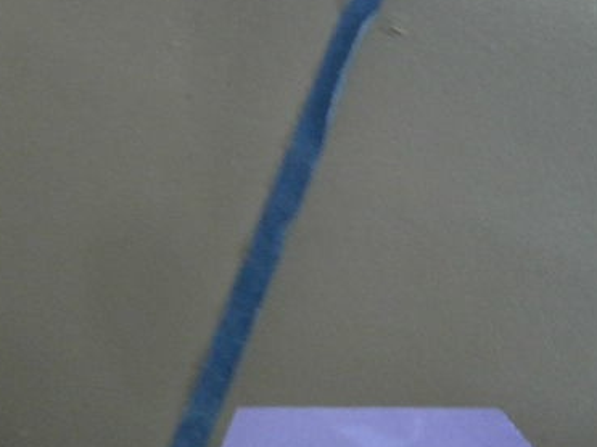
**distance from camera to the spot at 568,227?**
Approximately 214 mm.

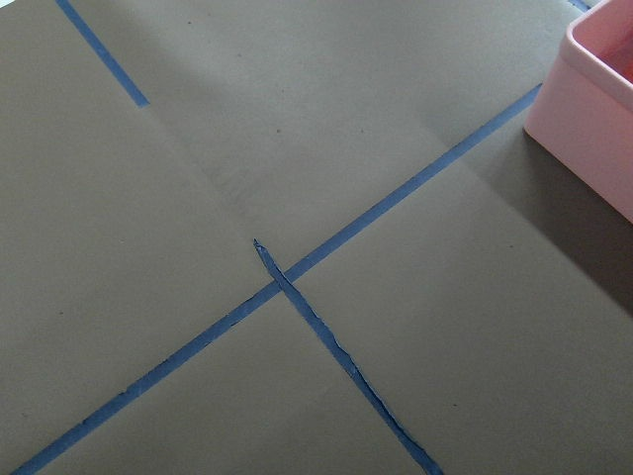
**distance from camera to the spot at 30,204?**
Approximately 374 mm.

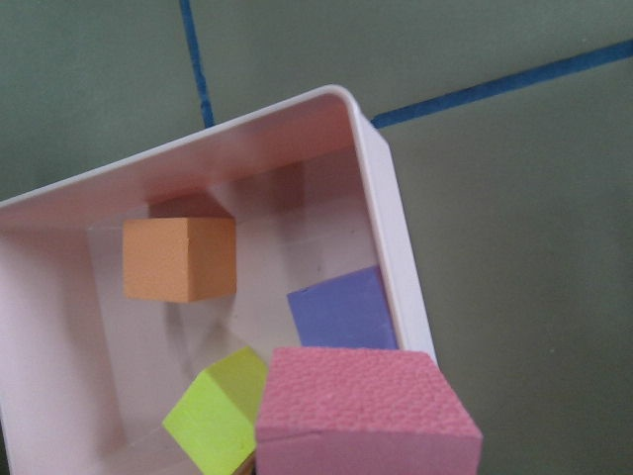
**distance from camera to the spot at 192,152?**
Approximately 287 mm.

